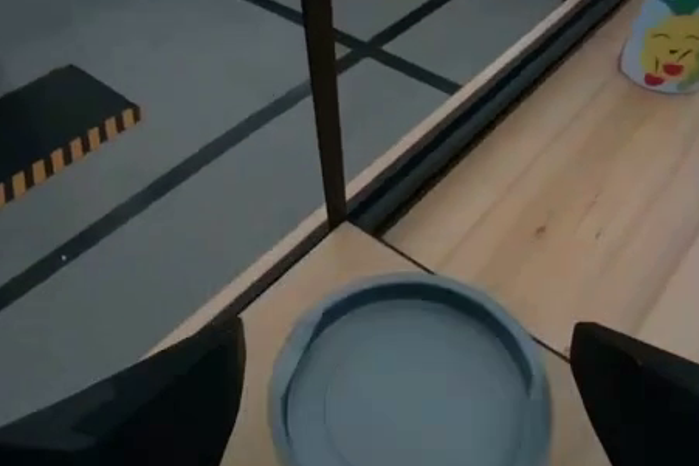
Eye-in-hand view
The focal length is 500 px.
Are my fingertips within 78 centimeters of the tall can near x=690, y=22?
Yes
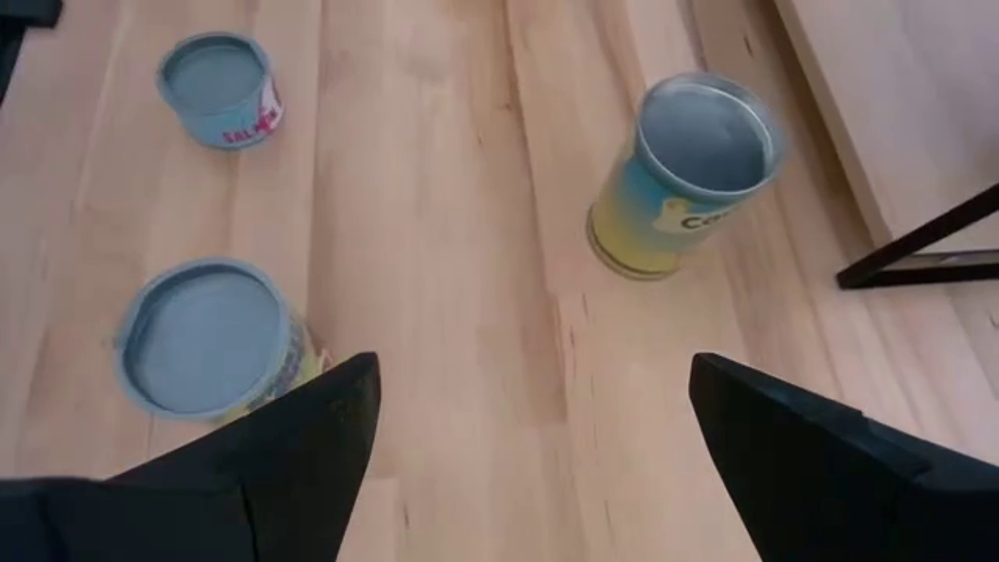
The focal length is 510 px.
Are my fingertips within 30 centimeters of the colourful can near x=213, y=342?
Yes
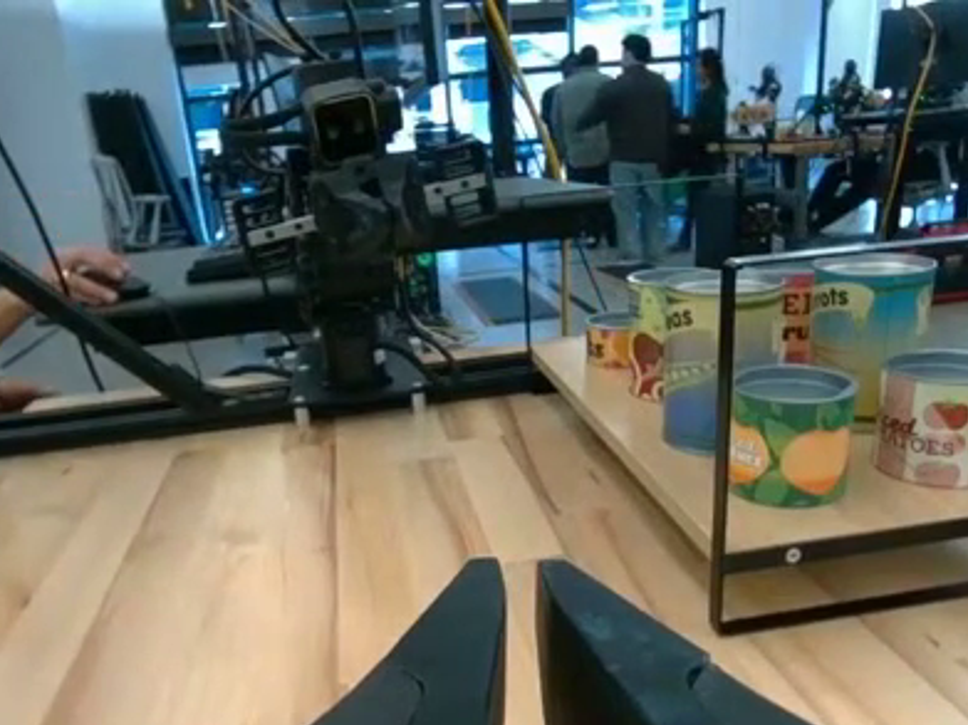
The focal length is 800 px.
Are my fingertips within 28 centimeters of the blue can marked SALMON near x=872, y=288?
No
